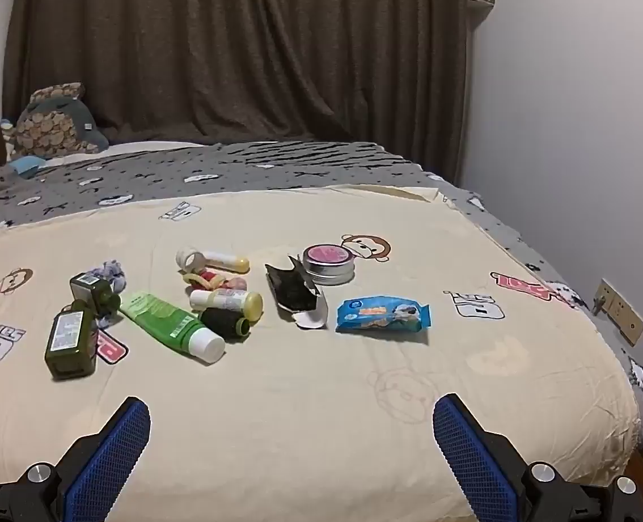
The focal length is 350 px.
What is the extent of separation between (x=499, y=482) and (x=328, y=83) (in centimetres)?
181.5

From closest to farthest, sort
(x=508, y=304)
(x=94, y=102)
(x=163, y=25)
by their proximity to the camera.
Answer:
(x=508, y=304) → (x=163, y=25) → (x=94, y=102)

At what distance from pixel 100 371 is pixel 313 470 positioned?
0.729ft

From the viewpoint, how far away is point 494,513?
0.191 ft

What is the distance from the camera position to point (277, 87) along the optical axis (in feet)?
5.068

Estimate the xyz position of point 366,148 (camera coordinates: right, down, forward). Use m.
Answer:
(0.184, -0.450, 1.339)

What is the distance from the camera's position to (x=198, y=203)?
67.9 cm

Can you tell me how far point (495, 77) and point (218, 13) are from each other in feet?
4.686

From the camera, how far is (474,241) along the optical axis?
57.9 centimetres

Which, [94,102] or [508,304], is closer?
[508,304]

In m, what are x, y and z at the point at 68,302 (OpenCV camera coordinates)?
(-0.331, 0.046, 0.369)

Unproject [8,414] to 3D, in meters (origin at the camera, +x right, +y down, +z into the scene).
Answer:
(-0.294, 0.136, 0.204)

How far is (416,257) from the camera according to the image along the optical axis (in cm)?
51.5

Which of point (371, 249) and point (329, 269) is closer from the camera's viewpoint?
point (329, 269)

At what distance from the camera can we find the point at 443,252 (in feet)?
1.744

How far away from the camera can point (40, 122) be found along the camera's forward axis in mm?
1252

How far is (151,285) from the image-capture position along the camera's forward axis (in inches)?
16.32

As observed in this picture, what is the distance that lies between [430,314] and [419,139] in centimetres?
164.4

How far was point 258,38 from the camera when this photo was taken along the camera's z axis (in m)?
1.408

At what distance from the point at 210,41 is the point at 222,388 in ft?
5.520

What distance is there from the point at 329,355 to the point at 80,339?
0.804 ft

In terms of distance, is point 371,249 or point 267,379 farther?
point 371,249

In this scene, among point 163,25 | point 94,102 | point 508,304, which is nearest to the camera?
point 508,304
